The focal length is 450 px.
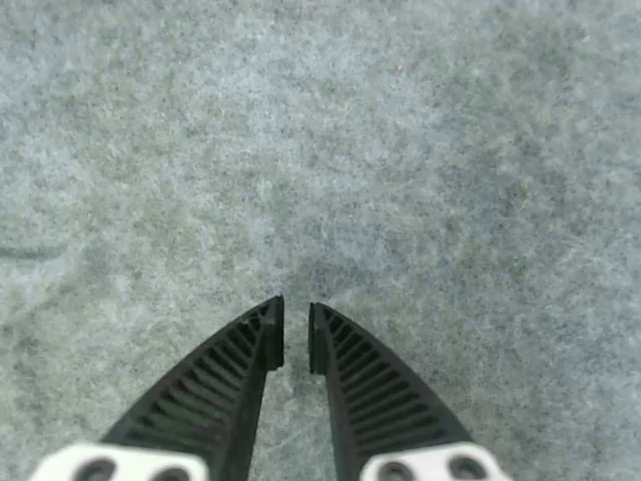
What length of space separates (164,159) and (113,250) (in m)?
0.035

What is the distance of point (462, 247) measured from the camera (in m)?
0.159

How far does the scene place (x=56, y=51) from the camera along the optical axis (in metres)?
0.161

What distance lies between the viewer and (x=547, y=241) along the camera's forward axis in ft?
0.524

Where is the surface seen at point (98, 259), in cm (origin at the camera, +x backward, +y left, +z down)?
(-15.4, 7.9, 0.6)

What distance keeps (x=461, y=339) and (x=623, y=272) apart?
0.205ft

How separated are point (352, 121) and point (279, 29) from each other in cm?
4.3

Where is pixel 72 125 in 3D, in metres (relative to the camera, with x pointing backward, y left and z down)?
(-0.159, 0.090, -0.040)

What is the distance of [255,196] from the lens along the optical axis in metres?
0.158

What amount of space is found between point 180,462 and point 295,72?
0.132 metres

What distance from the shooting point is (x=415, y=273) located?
15.7 cm

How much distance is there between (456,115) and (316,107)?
5.0cm

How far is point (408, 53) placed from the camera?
0.165m

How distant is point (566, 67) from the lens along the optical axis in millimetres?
167

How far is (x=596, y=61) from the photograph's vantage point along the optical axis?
168mm

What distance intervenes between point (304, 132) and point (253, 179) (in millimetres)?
25

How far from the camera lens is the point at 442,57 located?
0.165 meters

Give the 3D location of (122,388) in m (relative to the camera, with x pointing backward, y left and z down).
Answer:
(-0.150, 0.068, 0.048)
